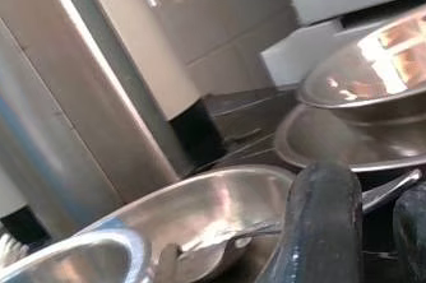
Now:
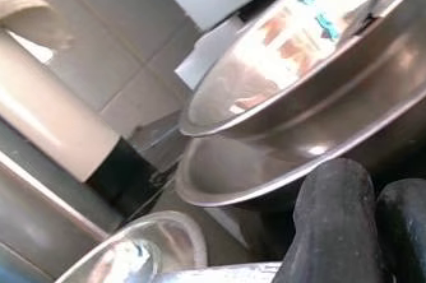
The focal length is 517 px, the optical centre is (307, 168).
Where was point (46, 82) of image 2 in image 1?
[153, 25]
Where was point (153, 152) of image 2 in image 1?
[224, 119]
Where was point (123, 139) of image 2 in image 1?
[202, 98]
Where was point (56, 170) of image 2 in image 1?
[151, 103]
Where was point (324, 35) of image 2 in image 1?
out of view
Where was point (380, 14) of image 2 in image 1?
out of view
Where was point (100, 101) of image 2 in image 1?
[187, 58]
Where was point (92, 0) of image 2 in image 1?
out of view
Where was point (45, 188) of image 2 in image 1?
[140, 117]
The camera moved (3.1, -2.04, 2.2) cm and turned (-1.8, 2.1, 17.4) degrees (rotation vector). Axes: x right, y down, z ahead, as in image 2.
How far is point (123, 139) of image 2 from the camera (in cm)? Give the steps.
In image 1: (202, 98)
Lens distortion: small
Without the rotation = (202, 98) rotated by (1.8, -2.1, -17.4) degrees = (163, 119)
Parallax in x = 163 − 123 = 40 px
Pixels from centre = 163 − 307 = -144 px
Depth = (focal length × move right − pixels from centre × move ahead) / parallax = (517 × 3.1 − (-144) × 2.2) / 40 = (1602.7 − (-316.8)) / 40 = 1919.5 / 40 = 48.0 cm
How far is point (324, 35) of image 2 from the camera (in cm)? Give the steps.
In image 1: out of view, so can't triangulate
Estimated depth ≈ 25.2 cm
